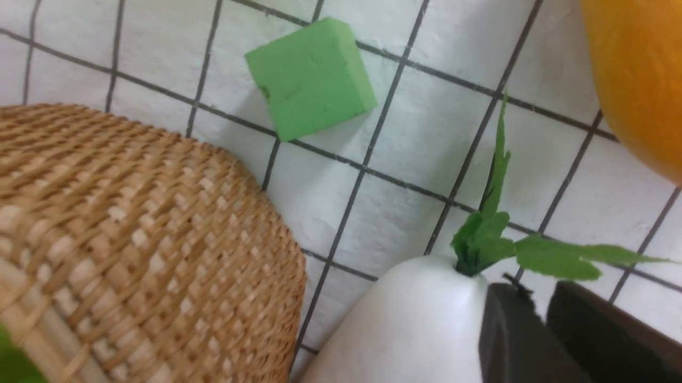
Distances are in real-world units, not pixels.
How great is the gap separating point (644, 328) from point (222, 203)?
5.24 inches

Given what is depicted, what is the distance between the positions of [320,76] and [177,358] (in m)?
0.10

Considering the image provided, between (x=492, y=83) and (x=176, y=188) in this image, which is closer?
(x=176, y=188)

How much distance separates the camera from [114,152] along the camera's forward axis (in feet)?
0.54

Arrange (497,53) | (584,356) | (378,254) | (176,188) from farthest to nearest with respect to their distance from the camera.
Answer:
1. (378,254)
2. (497,53)
3. (176,188)
4. (584,356)

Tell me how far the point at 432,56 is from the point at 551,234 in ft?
0.29

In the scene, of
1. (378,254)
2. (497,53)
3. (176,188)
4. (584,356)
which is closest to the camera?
(584,356)

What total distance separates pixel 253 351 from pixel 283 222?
0.07 metres

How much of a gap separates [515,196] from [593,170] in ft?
0.10

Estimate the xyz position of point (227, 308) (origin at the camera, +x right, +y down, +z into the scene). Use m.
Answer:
(-0.035, 0.034, 0.147)

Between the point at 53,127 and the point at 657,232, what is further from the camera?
the point at 657,232

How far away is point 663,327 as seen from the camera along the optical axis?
0.687 ft

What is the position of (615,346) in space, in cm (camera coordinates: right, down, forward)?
(5.0, 2.8, 8.9)

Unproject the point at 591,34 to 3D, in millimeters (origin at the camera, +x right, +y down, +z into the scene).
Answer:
(82, -54, 160)

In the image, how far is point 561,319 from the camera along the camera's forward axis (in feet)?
0.35

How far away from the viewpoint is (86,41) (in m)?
0.21

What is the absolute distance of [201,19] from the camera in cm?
20.3

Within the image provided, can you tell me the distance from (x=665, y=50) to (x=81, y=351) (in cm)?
16.8

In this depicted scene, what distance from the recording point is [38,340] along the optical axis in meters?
0.10

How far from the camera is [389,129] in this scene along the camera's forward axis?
0.20m

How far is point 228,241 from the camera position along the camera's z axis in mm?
164

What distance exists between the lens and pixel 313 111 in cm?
17.1

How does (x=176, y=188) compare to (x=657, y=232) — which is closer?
(x=176, y=188)
